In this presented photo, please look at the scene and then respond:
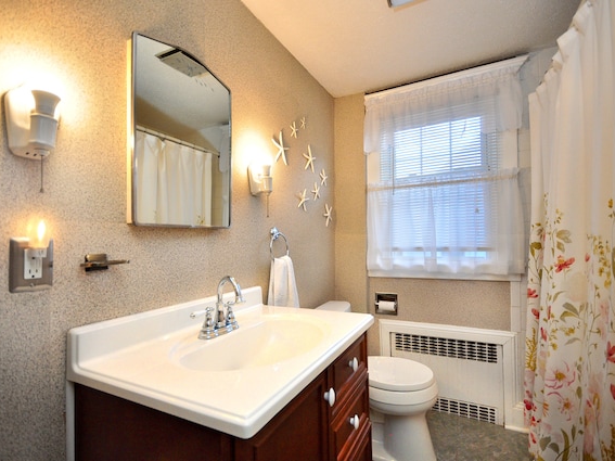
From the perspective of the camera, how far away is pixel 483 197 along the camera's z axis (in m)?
1.96

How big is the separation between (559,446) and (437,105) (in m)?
1.91

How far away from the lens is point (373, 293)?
7.56 ft

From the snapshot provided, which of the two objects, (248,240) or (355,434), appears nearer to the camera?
(355,434)

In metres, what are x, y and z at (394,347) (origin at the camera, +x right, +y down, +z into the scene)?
(0.62, 0.83, 2.20)

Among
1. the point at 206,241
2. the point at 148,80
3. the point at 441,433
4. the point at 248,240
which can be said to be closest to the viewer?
the point at 148,80

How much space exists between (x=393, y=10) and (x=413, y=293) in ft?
5.59

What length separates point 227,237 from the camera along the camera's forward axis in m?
1.35

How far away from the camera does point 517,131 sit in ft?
6.30

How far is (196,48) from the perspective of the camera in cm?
123

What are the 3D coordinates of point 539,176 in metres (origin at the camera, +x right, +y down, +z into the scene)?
(1.19, -0.28, 1.58)

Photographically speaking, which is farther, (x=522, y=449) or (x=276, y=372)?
(x=522, y=449)

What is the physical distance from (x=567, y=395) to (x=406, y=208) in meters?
1.33

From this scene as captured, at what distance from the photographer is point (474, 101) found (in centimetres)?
202

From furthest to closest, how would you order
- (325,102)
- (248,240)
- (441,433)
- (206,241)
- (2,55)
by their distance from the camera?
(325,102) → (441,433) → (248,240) → (206,241) → (2,55)

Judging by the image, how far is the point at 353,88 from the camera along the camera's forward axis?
7.64 ft

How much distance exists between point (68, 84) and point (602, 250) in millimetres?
1591

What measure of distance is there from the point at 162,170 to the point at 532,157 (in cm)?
181

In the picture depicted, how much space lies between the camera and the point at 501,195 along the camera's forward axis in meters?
1.91

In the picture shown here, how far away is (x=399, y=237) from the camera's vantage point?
220cm

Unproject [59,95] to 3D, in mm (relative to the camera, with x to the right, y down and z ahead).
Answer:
(-622, -337, 777)

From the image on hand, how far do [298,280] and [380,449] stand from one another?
102 centimetres
